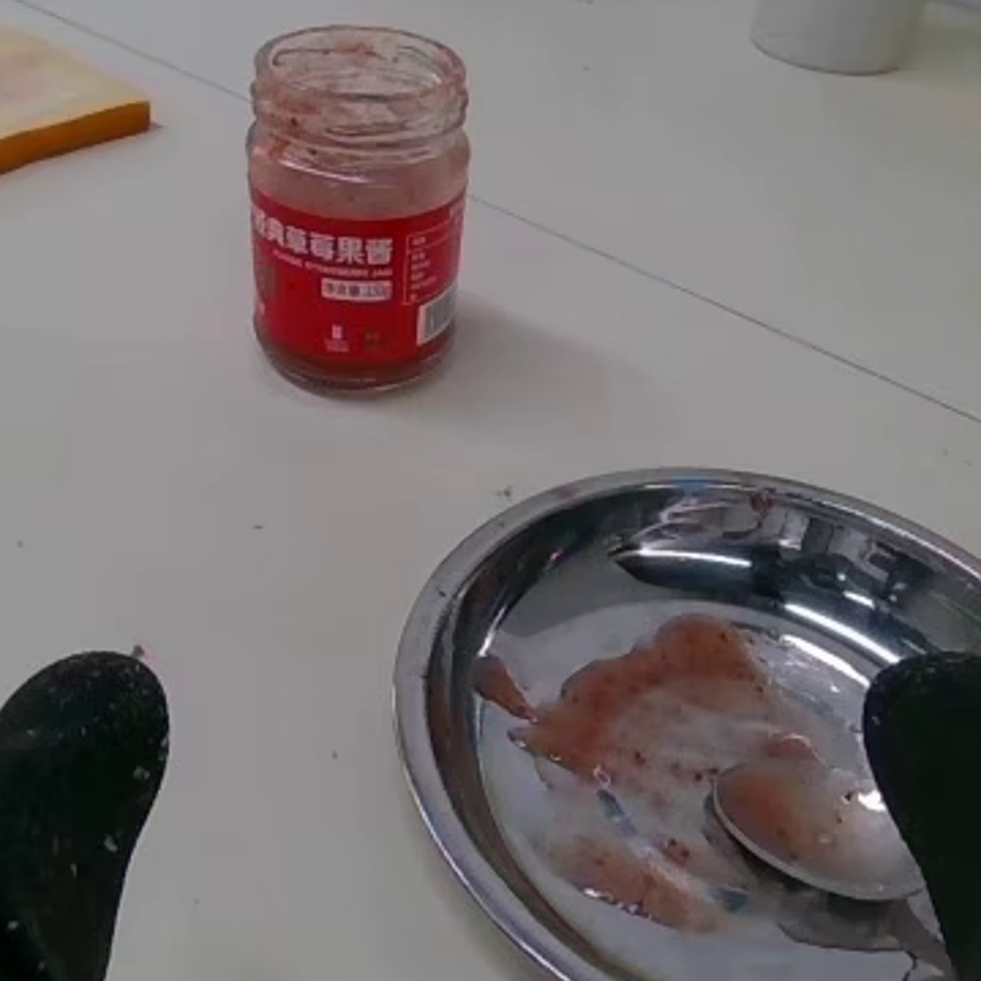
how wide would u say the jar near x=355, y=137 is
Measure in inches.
Approximately 2 inches.
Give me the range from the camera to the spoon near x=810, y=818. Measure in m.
Depth: 0.21 metres.
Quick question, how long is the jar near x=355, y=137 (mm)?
Maybe 93 millimetres.
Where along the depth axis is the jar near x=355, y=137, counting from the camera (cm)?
It's about 26 centimetres away.
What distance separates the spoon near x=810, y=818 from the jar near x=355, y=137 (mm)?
I'd say 185 millimetres.
